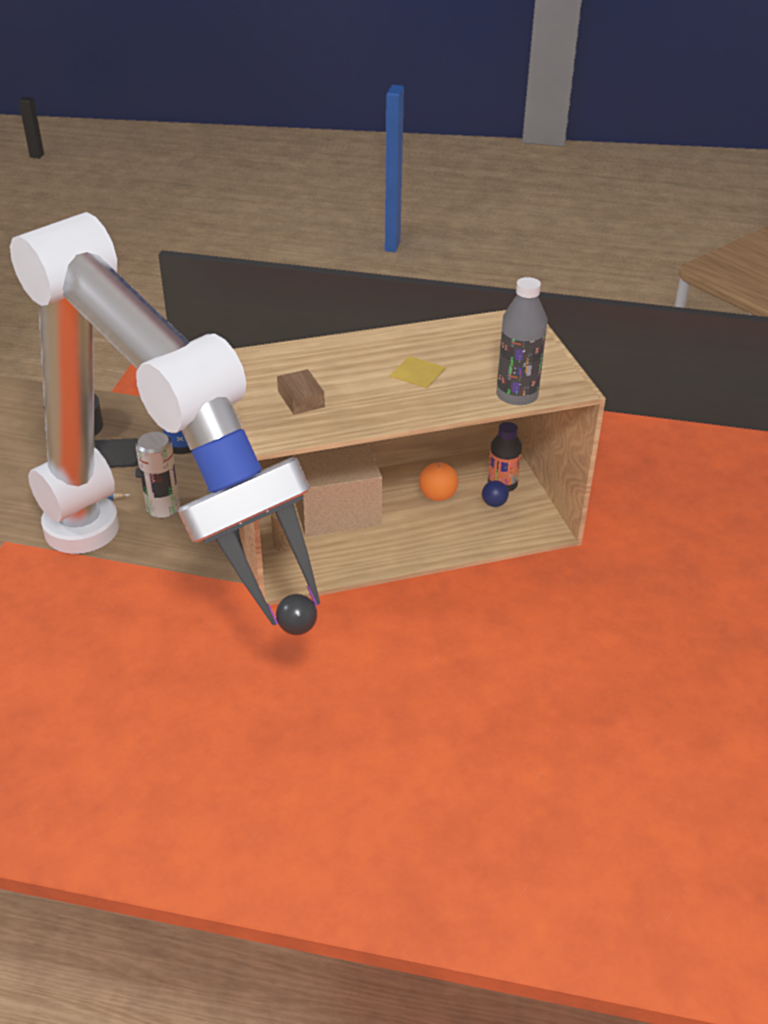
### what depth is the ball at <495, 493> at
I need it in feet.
5.7 ft

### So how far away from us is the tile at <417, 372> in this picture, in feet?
5.2 ft

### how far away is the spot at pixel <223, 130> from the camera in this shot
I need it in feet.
15.7 ft

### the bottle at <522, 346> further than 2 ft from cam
Yes

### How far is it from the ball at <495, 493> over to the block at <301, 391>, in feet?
1.3 ft

